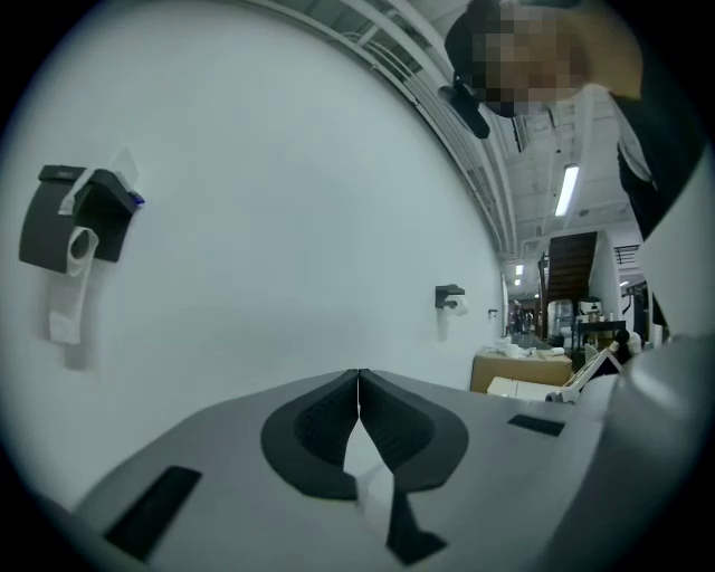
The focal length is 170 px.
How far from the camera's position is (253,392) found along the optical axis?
0.250m

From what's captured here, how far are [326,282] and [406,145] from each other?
0.916m

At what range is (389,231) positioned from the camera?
0.546 meters

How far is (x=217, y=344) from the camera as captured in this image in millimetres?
225

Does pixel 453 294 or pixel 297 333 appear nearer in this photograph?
pixel 297 333

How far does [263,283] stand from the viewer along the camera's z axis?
286 mm

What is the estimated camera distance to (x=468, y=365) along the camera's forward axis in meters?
1.121

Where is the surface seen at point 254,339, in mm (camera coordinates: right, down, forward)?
(-180, 92, 267)

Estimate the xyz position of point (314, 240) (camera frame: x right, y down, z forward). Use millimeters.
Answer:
(-92, -103, 363)

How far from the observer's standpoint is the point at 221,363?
225 mm

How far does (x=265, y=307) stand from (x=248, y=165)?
0.964 ft

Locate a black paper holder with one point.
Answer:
[79,222]

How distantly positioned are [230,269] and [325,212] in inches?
9.74

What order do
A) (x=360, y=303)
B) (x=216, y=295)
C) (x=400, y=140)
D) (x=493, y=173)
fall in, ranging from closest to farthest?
1. (x=216, y=295)
2. (x=360, y=303)
3. (x=400, y=140)
4. (x=493, y=173)

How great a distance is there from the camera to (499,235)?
2.681m

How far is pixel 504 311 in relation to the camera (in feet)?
11.954

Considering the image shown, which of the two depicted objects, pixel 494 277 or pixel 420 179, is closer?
pixel 420 179

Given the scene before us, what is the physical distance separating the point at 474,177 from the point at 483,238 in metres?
0.868
